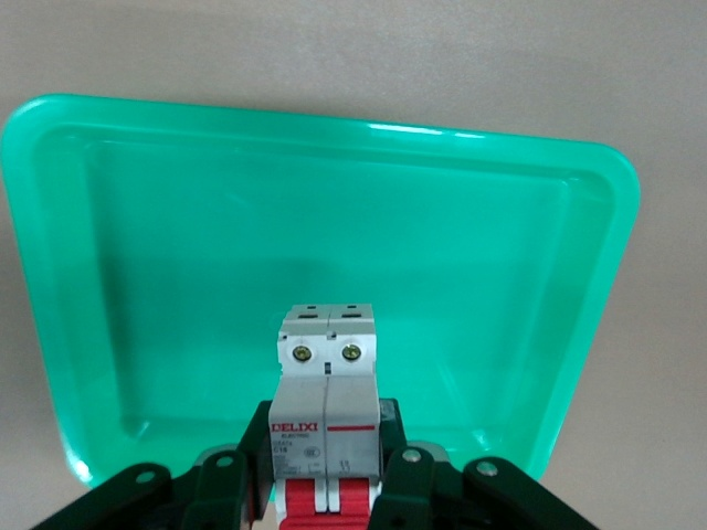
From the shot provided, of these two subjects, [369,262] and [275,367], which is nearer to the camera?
[369,262]

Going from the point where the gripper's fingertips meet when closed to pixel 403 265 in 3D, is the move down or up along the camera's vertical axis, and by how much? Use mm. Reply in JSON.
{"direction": "up", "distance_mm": 61}

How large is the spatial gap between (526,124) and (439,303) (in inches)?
4.71

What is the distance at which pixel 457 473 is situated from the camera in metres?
0.12

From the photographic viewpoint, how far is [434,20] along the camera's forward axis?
217 millimetres

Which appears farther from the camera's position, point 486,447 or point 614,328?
point 486,447

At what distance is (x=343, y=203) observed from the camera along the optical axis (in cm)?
25.1

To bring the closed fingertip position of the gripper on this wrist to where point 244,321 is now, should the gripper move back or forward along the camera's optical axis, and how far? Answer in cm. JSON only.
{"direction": "forward", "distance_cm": 11.3}

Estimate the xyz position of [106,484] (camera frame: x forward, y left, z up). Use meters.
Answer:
(0.105, 0.062, -0.054)

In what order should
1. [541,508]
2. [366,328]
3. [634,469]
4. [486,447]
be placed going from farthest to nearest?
[634,469] → [486,447] → [366,328] → [541,508]

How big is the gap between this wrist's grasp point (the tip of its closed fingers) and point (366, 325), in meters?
0.04

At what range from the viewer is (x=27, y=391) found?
28.8cm

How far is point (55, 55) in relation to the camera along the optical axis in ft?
0.70

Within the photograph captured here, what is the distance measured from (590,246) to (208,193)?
22.1cm

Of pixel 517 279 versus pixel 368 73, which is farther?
pixel 517 279

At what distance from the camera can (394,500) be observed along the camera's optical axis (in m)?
0.09

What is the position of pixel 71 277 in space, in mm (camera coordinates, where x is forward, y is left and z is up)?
(240, 161, -6)

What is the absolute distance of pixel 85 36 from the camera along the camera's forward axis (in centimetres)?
21.0

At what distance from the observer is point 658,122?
24.4 cm

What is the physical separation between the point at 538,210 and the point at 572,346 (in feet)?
0.28

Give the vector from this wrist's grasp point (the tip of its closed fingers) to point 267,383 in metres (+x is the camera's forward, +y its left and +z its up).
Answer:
(0.133, 0.051, -0.022)

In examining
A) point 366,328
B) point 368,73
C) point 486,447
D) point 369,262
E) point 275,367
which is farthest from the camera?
point 486,447

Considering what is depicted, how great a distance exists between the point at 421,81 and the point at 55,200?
203mm

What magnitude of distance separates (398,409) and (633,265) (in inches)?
8.65

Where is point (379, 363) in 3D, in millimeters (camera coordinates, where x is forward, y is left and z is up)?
(296, -16, -67)

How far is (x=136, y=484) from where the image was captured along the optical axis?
0.10 metres

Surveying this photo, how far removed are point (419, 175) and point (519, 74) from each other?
7.5cm
